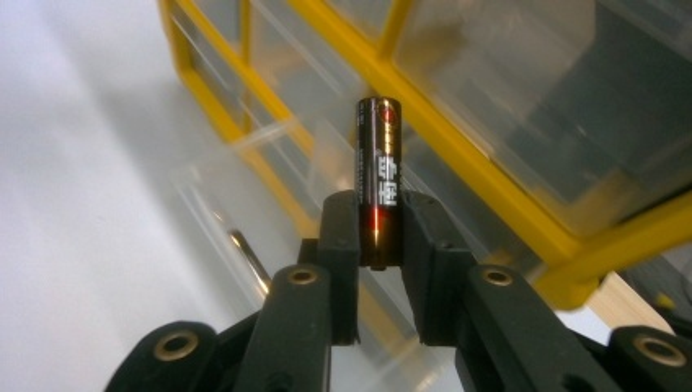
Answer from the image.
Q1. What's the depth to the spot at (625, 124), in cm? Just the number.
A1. 11.3

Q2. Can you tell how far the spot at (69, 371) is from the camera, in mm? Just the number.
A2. 251

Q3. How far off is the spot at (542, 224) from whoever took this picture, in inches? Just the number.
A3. 5.5

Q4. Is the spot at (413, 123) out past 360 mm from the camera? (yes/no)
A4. no

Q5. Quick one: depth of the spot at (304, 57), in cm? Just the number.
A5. 21.4

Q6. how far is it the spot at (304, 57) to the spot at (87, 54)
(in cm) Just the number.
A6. 33.7

